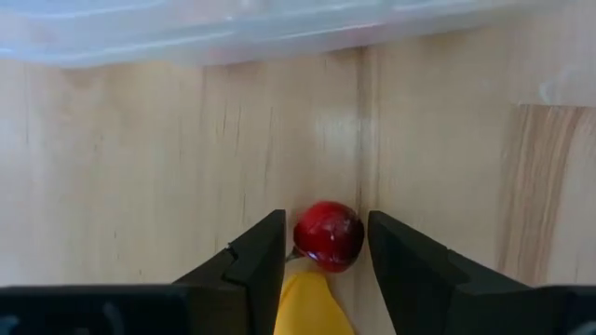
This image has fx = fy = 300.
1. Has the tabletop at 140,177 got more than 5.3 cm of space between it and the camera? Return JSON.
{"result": true}
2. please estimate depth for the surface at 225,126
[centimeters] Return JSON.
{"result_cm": 11.2}
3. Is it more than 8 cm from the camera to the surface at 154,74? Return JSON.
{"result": true}
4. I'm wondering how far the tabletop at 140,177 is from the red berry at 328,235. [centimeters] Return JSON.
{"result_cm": 7.2}
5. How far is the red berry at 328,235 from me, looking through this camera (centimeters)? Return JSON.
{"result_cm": 10.3}
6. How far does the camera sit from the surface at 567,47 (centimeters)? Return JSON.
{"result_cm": 11.6}
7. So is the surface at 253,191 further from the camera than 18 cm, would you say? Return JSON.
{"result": false}
